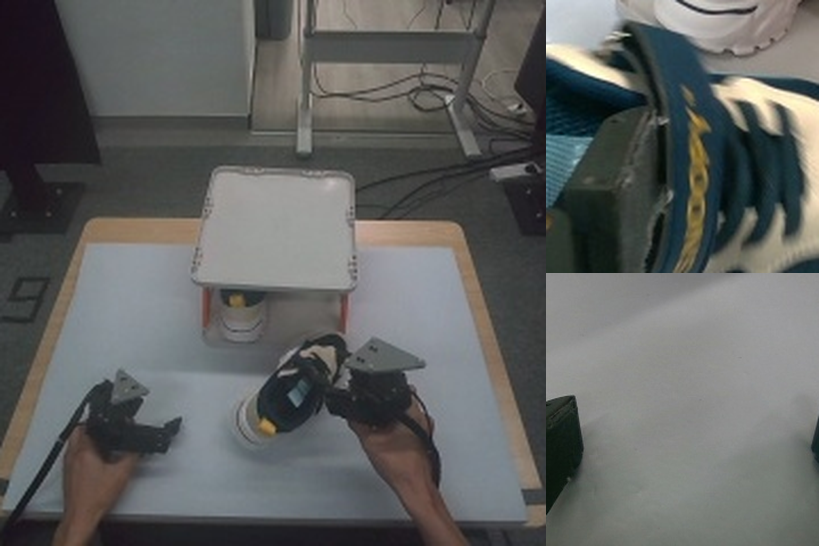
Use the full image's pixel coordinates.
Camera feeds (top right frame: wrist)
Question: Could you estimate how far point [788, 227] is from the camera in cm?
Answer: 15.7

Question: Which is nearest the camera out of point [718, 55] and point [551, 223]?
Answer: point [551, 223]

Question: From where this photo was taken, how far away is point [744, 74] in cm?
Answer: 27.3

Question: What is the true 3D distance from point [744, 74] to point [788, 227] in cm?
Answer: 13.5

